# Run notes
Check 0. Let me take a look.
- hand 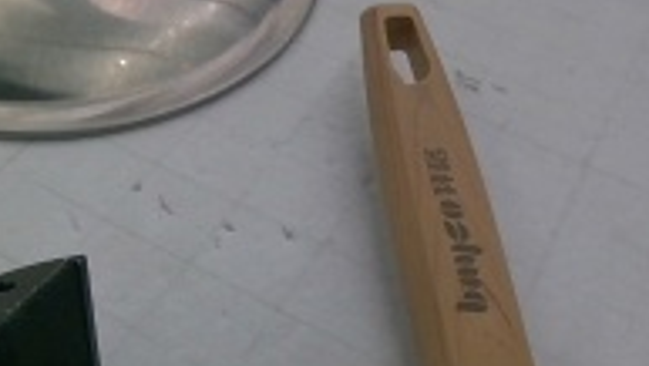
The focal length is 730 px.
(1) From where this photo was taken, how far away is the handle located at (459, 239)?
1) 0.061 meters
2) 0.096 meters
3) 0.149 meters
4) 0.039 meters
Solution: 3
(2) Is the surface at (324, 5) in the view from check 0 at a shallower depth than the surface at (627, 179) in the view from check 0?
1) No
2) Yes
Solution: 1
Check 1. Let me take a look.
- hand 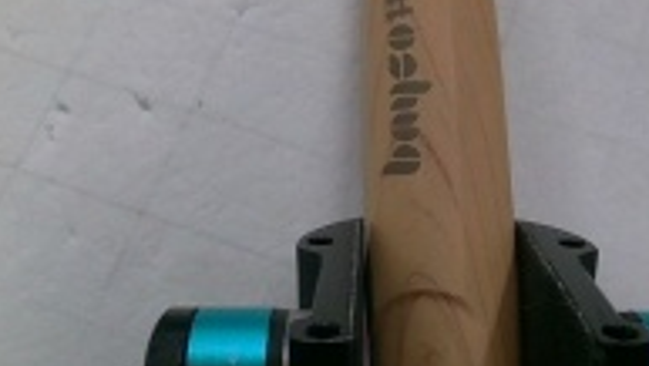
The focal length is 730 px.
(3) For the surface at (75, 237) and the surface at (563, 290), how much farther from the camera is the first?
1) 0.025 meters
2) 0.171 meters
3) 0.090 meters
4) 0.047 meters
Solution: 4
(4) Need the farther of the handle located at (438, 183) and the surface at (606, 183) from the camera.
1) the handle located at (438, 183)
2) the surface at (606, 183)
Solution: 2
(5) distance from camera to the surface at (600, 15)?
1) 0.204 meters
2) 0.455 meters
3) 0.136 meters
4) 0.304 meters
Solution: 3
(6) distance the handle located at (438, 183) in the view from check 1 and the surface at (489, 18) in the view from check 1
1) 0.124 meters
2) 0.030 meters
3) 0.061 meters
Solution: 2
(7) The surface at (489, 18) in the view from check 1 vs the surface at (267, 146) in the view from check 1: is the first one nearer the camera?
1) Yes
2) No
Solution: 1
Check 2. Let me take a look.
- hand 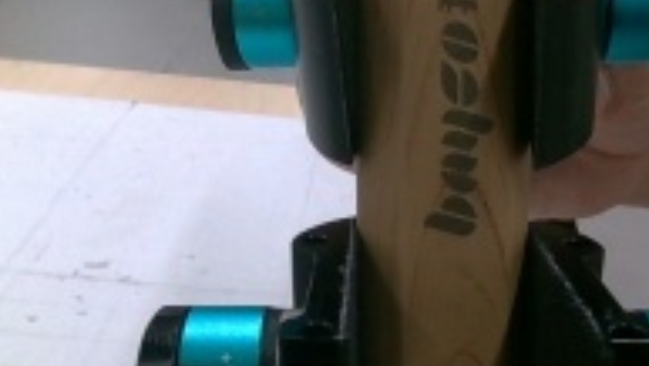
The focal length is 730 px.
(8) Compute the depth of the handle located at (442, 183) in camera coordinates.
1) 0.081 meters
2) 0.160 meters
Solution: 1
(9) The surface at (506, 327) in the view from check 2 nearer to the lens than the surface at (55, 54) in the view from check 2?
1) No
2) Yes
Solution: 2
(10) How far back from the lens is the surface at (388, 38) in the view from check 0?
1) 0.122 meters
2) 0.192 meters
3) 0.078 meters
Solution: 2
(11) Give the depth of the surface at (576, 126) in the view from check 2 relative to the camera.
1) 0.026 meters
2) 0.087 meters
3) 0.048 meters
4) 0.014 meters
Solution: 2
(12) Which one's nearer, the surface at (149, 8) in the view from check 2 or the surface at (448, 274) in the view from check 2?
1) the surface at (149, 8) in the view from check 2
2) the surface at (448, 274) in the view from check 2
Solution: 2
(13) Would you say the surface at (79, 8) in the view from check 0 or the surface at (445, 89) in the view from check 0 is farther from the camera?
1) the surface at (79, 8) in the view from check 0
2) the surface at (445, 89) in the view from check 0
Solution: 1
